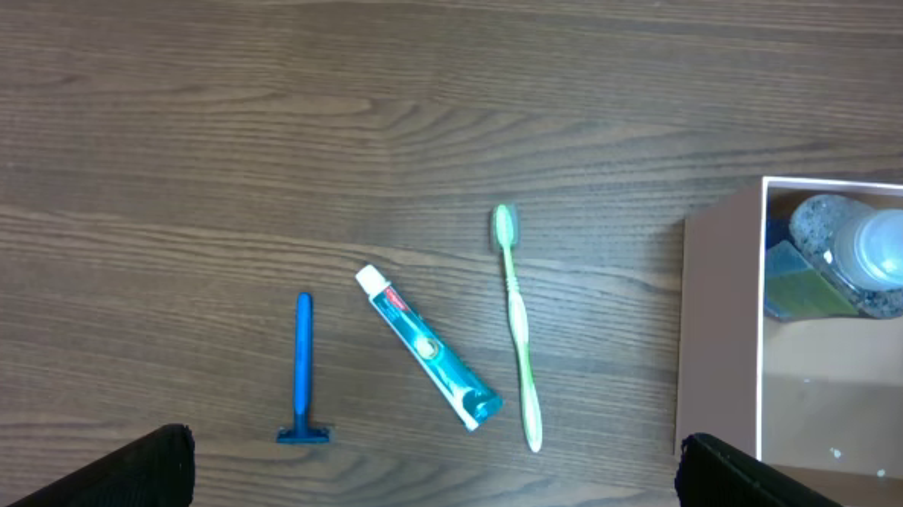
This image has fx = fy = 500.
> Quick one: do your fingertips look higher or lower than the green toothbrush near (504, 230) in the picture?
The fingertips are lower in the picture.
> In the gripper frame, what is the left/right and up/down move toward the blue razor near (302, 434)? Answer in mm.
To center the blue razor near (302, 434) on the tool axis, the gripper moves 103 millimetres to the left and 197 millimetres down.
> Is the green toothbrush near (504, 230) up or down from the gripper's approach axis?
In the tool frame, the vertical direction toward the green toothbrush near (504, 230) is down.
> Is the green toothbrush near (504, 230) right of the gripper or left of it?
To center on the green toothbrush near (504, 230), the arm must translate right.
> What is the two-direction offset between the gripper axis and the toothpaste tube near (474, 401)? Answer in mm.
To line the gripper up with the toothpaste tube near (474, 401) in its own frame, it should move 26 millimetres to the right and 175 millimetres down.
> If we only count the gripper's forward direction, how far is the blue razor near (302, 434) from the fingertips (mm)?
Moving straight along its axis, the tool tip reaches the level of the blue razor near (302, 434) after 208 millimetres.
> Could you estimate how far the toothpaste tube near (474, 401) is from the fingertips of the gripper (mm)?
The distance from the fingertips to the toothpaste tube near (474, 401) is 282 millimetres.
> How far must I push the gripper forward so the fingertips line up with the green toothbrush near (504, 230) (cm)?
Depth-wise, along the approach, the green toothbrush near (504, 230) lies in front of the fingers by 28 centimetres.
